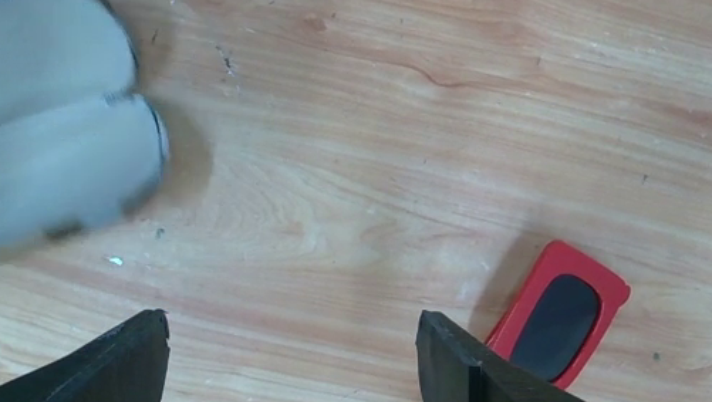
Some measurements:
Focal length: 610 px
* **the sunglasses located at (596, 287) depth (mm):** 259
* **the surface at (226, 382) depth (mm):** 282
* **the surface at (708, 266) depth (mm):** 279
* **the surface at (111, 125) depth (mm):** 271
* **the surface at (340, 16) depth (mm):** 270
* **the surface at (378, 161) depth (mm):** 275
